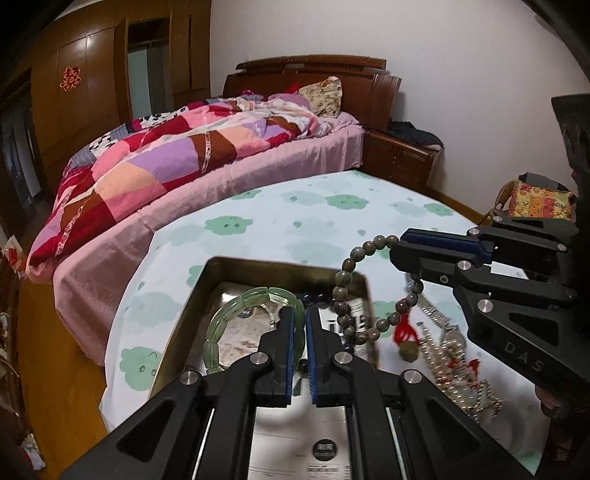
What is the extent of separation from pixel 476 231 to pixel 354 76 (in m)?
1.815

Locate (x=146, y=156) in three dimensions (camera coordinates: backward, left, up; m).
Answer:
(-0.626, 0.544, 0.354)

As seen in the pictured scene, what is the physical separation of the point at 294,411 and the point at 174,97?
11.106 ft

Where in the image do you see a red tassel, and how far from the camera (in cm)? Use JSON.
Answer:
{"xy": [403, 332], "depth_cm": 19.6}

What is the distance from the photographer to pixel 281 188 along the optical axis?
14.80 inches

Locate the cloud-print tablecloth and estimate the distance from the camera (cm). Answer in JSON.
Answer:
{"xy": [280, 218], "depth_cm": 31.7}

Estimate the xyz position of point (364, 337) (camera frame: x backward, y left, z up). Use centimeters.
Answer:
(-12.1, -3.9, -4.8)

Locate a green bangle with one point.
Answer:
[221,325]

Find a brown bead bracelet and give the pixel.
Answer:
(343, 295)

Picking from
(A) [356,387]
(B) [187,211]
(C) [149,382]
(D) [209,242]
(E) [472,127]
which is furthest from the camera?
(E) [472,127]

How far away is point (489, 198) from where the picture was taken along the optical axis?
50.61 inches

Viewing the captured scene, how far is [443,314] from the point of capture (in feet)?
0.693

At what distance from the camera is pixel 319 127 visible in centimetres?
117.6

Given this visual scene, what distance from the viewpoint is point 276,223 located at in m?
0.309

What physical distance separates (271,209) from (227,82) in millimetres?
2778

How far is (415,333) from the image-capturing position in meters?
0.195

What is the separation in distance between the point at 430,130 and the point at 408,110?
23.3cm

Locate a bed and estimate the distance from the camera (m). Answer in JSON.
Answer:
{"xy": [207, 155], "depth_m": 0.754}

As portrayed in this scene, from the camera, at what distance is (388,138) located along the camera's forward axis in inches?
52.16

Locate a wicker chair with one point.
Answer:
(505, 194)

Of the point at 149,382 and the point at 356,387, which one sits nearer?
the point at 356,387

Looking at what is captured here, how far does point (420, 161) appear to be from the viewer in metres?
1.231

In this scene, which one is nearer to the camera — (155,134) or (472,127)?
(155,134)
